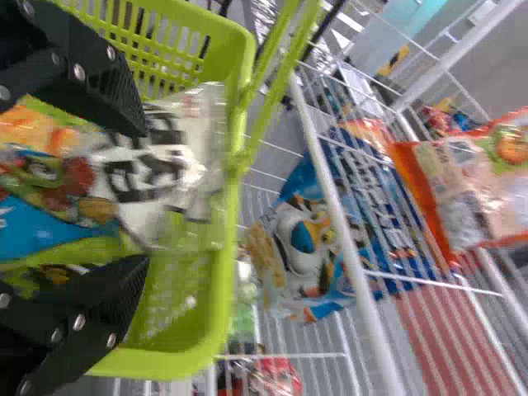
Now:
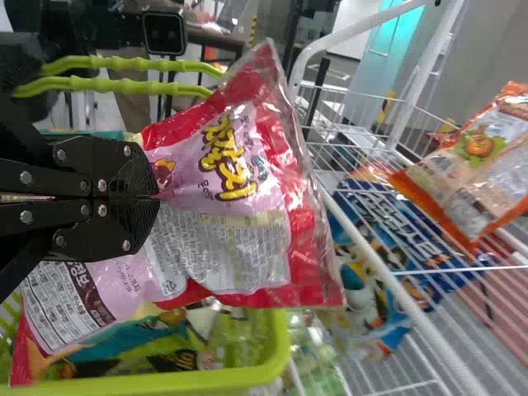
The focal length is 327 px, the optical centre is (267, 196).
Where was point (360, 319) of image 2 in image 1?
[297, 284]
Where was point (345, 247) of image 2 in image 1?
[308, 203]
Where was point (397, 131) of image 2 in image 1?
[413, 93]
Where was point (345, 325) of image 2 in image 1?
[279, 283]
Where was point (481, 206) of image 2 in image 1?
[484, 220]
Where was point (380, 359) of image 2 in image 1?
[301, 323]
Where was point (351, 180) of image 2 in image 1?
[344, 131]
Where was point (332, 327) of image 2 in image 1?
[264, 280]
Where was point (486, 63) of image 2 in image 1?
[513, 54]
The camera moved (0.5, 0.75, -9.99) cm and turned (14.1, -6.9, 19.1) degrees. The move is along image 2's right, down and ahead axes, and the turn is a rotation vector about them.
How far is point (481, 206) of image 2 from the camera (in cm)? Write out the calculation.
Same point in image 1: (484, 220)
Lens distortion: small
With the camera's turn undone = (484, 220) rotated by (-14.1, 6.9, -19.1) degrees = (561, 219)
Parallax in x = 561 - 481 = 80 px
Pixels from centre = 561 - 267 = 294 px
Depth = (focal length · move right - pixels from centre · move ahead) / parallax = (327 · 0.5 - 294 · (-9.99)) / 80 = (163.5 - (-2937.06)) / 80 = 3100.56 / 80 = 38.8 cm
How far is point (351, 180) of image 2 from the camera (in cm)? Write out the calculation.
Same point in image 1: (344, 131)
Lens distortion: small
With the camera's turn undone = (344, 131) rotated by (-14.1, 6.9, -19.1) degrees = (371, 182)
Parallax in x = 371 - 351 = 20 px
Pixels from centre = 371 - 267 = 104 px
Depth = (focal length · move right - pixels from centre · move ahead) / parallax = (327 · 0.5 - 104 · (-9.99)) / 20 = (163.5 - (-1038.96)) / 20 = 1202.46 / 20 = 60.1 cm
